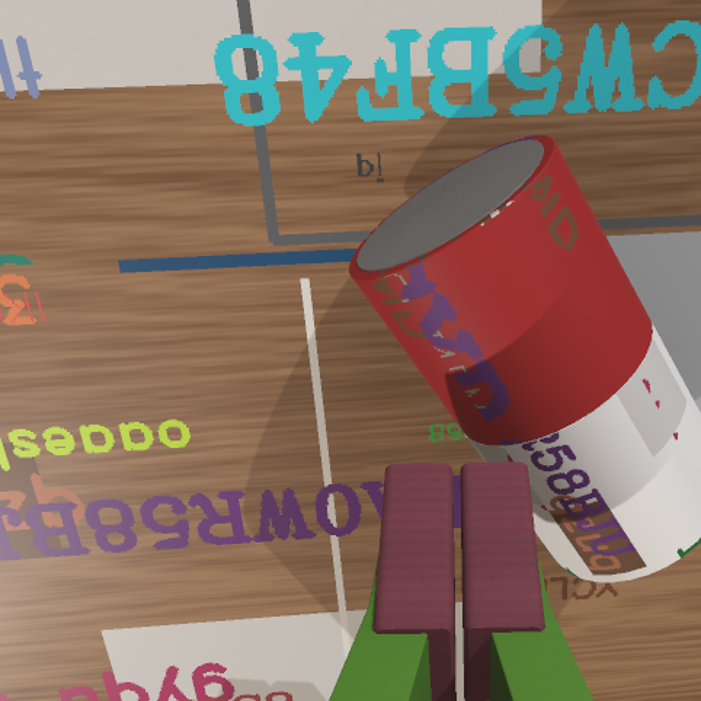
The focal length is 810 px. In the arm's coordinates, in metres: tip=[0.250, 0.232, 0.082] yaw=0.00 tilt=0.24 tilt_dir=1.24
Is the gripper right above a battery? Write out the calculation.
Battery: pixel (549, 358)
Going straight down, the gripper lands at: (439, 403)
Error right in the picture ≈ 0.012 m
Error up in the picture ≈ 0.023 m
Picture right, in the arm's axes = (cos(yaw), sin(yaw)) = (cos(0.00), sin(0.00)) = (1.000, 0.000)
Picture up, in the arm's axes = (-sin(yaw), cos(yaw)) = (0.000, 1.000)
Move = error right * picture right + error up * picture up = 0.012 * (1.000, 0.000) + 0.023 * (0.000, 1.000) = (0.012, 0.023) m
Goal = tip + move = (0.250, 0.232) + (0.012, 0.023) = (0.262, 0.255) m
Length of the move = sqrt(0.012^2 + 0.023^2) = 0.026 m
Lined up (within 0.02 m)? 0.026 >= 0.02, so no
